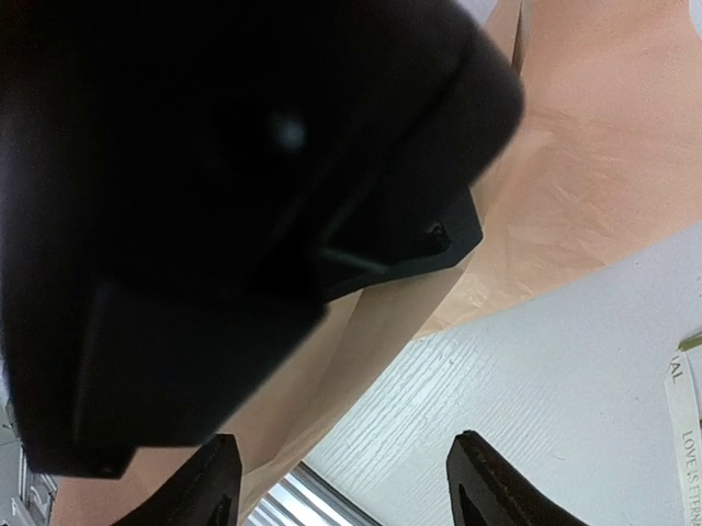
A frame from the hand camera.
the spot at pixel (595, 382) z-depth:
0.22 m
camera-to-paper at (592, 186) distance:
0.22 m
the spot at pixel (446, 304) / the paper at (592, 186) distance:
0.14 m
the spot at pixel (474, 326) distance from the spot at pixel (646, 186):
0.17 m
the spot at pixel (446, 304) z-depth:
0.26 m
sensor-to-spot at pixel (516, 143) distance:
0.24 m
